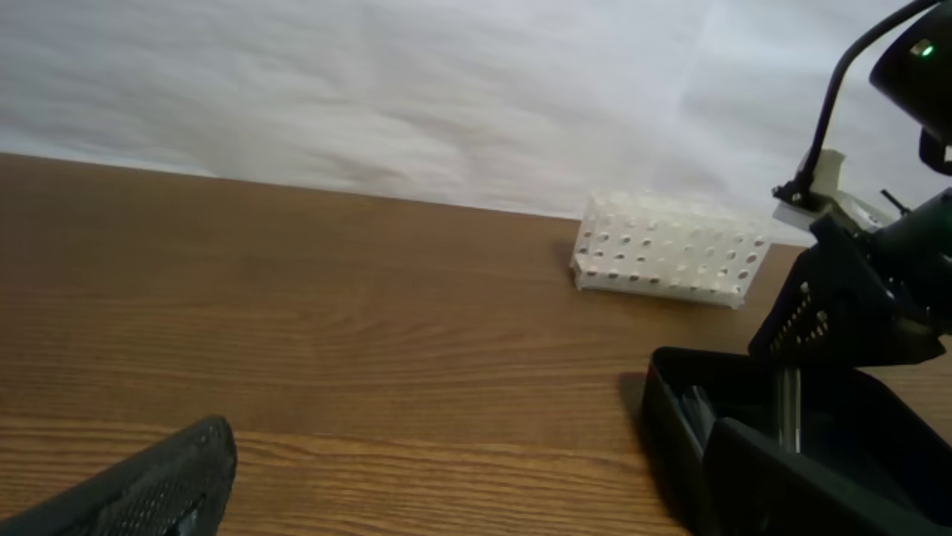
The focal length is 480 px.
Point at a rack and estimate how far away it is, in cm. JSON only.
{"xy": [671, 249], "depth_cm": 47.6}
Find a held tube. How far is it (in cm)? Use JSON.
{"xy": [786, 405], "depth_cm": 31.4}
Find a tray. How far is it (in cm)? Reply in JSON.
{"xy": [677, 410], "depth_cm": 30.6}
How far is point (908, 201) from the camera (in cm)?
66.1
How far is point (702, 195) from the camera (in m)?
0.65
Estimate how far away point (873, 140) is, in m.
0.61
